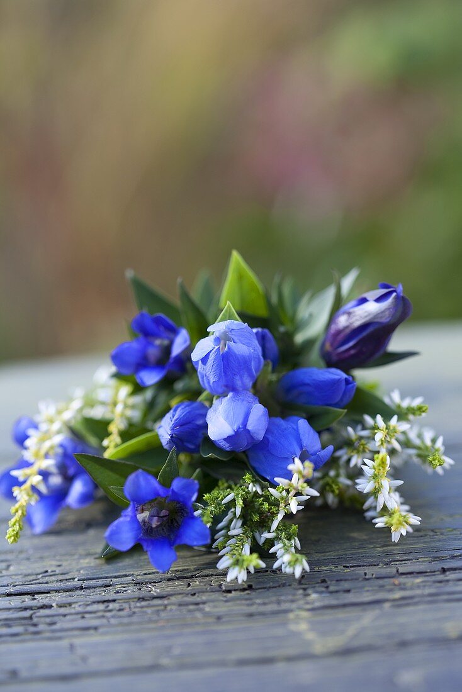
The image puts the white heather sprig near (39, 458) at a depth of 42.2 cm.
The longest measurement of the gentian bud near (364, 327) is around 4.3 cm.
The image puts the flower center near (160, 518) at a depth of 36.9 cm.
